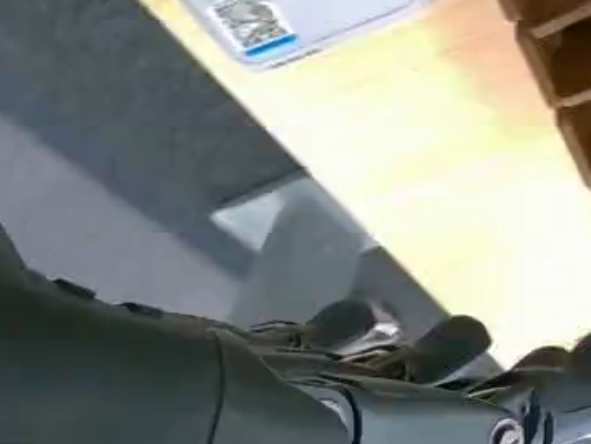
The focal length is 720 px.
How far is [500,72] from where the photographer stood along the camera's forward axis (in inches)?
11.25

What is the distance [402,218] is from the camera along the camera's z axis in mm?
379

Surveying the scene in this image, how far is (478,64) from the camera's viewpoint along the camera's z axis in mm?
285

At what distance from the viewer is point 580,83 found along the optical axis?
17.5 cm

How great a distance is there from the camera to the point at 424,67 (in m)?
0.291

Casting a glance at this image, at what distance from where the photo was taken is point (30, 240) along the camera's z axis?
6.171 feet
